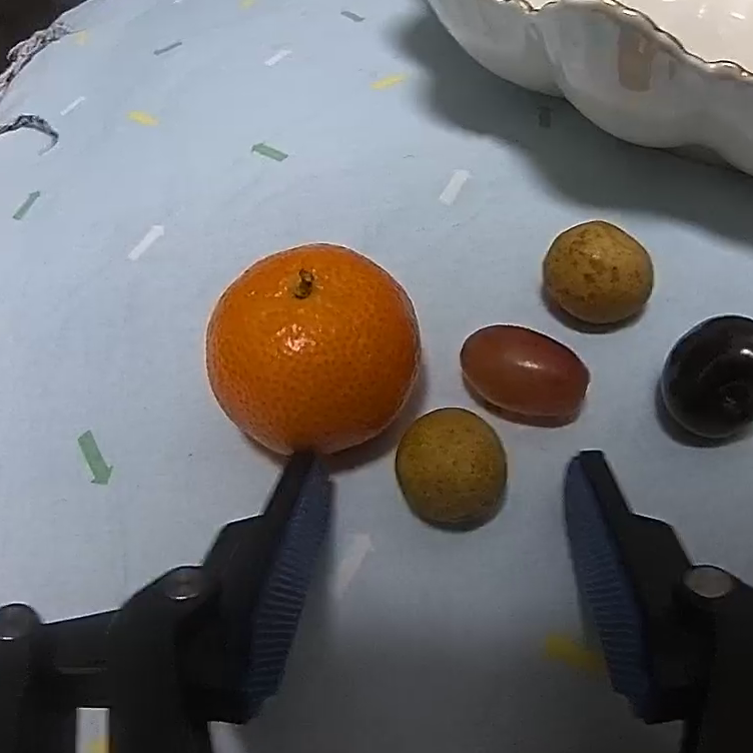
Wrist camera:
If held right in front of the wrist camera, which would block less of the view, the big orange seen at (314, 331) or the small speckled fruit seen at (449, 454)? The small speckled fruit.
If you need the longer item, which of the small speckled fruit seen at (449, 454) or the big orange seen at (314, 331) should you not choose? The small speckled fruit.
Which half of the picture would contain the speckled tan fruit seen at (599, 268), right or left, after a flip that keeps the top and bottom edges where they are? Left.
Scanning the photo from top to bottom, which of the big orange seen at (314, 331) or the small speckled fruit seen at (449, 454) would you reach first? The big orange.
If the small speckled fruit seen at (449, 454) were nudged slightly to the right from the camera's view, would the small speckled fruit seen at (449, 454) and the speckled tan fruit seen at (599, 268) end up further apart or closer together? Closer together.
